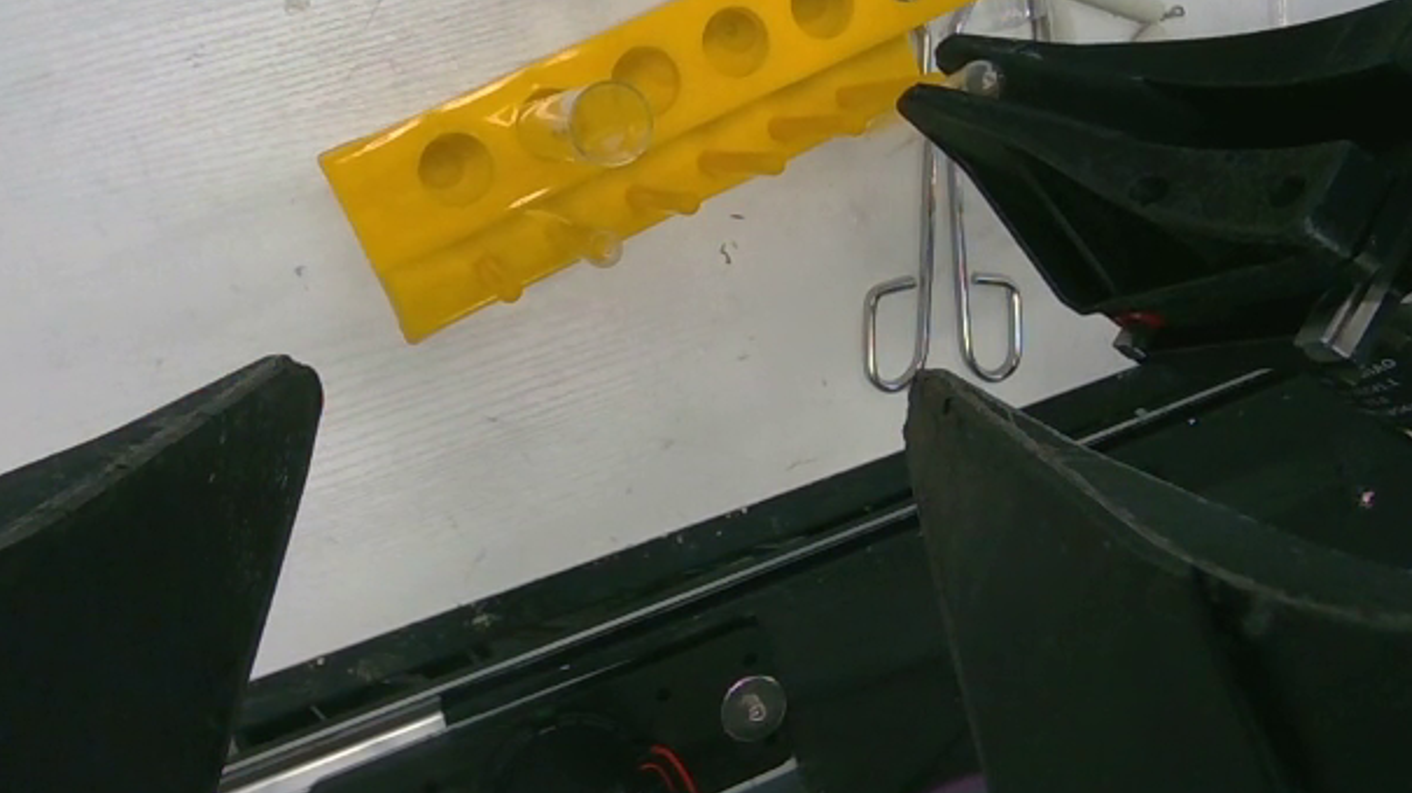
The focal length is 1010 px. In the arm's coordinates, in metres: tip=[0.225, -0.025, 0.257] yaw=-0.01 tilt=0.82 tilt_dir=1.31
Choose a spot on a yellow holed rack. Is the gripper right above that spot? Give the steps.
Yellow holed rack: pixel (766, 61)
Spot straight below the gripper: (484, 271)
Gap right in the image ≈ 0.087 m
Gap up in the image ≈ 0.066 m
Image right, in the arm's axes = (cos(yaw), sin(yaw)) = (cos(-0.01), sin(-0.01)) = (1.000, -0.010)
Image up, in the arm's axes = (-sin(yaw), cos(yaw)) = (0.010, 1.000)
Move = gap right × image right + gap up × image up = 0.087 × (1.000, -0.010) + 0.066 × (0.010, 1.000) = (0.088, 0.065) m
New position = tip + move = (0.225, -0.025) + (0.088, 0.065) = (0.313, 0.040) m
Length of the move = √(0.088² + 0.065²) = 0.109 m
Lined up (within 0.02 m)? 0.109 ≥ 0.02, so no
